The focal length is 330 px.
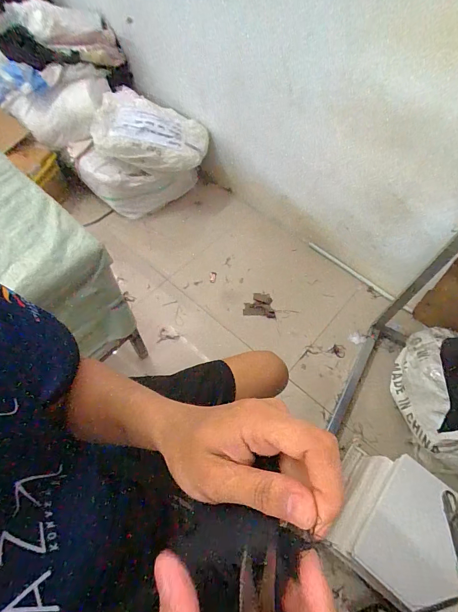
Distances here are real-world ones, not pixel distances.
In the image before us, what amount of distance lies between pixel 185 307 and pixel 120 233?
0.407m

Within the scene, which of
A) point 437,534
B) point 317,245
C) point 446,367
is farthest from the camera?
point 317,245

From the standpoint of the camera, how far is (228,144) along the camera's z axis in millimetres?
1334

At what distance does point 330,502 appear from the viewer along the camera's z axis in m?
0.155

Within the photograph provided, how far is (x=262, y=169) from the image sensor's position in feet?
4.519

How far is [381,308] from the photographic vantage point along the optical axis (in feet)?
4.204

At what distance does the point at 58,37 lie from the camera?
1036mm

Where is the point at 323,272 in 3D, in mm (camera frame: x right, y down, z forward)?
(393, -138, 1371)

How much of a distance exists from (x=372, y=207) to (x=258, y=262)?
1.543 ft

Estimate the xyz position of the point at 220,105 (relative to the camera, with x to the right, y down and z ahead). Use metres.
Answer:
(-0.031, -0.727, 1.201)

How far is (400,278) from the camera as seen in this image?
1.206m

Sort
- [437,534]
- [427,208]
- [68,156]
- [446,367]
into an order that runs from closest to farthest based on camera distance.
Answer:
[446,367] → [437,534] → [427,208] → [68,156]

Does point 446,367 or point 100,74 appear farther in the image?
point 100,74

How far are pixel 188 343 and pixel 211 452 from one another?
3.226ft

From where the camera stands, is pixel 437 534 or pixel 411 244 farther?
pixel 411 244

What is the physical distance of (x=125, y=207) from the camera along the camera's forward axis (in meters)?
1.317

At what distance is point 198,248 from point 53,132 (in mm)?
640

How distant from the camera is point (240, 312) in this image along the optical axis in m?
1.240

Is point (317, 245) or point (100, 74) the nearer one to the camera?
point (100, 74)

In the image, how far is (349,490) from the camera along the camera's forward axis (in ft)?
2.887

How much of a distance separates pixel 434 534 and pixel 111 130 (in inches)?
55.37

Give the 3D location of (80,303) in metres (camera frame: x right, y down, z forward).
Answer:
(-0.319, -0.006, 0.708)

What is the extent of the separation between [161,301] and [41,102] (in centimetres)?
74.8
